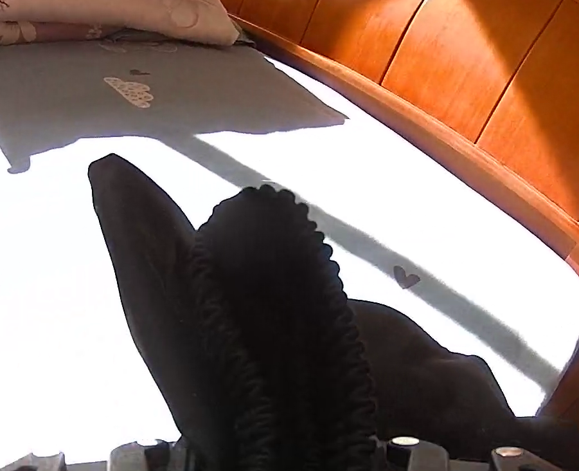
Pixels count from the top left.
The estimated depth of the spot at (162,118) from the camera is 69.7 centimeters.
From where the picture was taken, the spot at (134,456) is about 8.7 centimeters away.
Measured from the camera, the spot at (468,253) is 67.3 centimeters away.
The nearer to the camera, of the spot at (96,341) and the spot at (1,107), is the spot at (96,341).
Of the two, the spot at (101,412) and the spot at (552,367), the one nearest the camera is the spot at (101,412).
